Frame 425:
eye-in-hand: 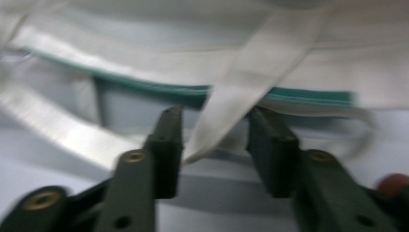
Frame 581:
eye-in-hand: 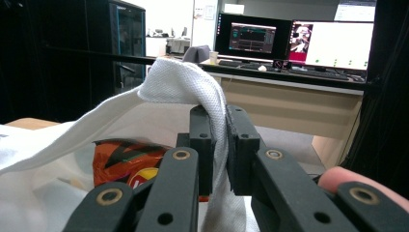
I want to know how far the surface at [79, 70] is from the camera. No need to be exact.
1416 millimetres
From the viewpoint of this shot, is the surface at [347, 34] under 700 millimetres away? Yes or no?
no
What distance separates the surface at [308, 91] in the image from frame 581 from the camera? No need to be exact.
1535 millimetres
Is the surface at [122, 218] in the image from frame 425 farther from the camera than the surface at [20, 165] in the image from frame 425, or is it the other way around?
the surface at [20, 165] in the image from frame 425
